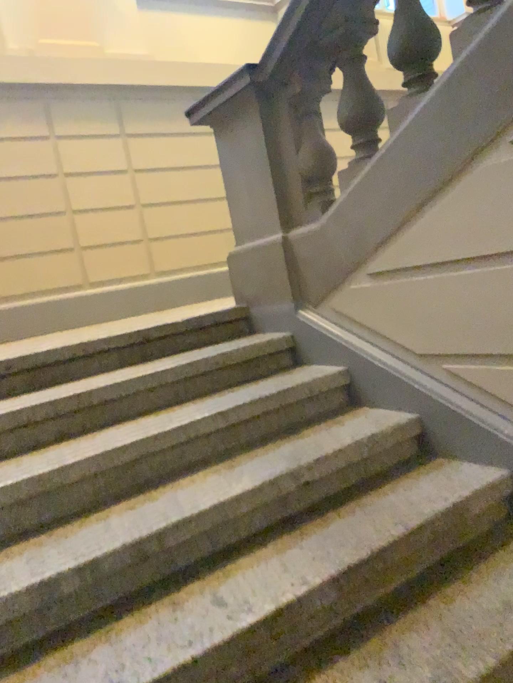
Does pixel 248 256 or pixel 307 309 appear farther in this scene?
pixel 248 256

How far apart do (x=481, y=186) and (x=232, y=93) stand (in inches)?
50.8

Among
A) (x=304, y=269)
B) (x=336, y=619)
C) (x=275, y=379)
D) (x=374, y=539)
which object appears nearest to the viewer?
(x=336, y=619)

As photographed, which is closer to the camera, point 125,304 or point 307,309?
point 307,309

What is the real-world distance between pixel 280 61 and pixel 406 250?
98 cm

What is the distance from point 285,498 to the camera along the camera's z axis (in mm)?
1729

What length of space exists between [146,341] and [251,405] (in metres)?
0.75

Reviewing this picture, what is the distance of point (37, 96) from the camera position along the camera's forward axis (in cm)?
457

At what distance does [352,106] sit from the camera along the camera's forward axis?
2162 mm

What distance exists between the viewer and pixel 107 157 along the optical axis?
4859 millimetres

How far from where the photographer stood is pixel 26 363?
2.30m

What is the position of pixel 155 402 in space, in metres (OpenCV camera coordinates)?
(-0.38, 0.26, 2.19)

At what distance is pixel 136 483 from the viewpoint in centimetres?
180

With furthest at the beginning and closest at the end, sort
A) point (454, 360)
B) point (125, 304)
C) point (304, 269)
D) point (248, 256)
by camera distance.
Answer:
1. point (125, 304)
2. point (248, 256)
3. point (304, 269)
4. point (454, 360)

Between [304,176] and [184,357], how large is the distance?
3.02ft

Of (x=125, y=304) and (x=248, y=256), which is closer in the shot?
(x=248, y=256)

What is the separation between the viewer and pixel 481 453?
5.99 ft

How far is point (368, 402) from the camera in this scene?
7.30 ft

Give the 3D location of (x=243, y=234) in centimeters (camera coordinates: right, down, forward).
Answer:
(-6, -48, 276)

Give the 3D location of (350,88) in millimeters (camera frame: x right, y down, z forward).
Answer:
(357, -926, 2154)

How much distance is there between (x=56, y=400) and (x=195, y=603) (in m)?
0.96

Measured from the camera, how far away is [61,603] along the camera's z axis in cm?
137

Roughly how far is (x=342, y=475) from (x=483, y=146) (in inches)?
42.8
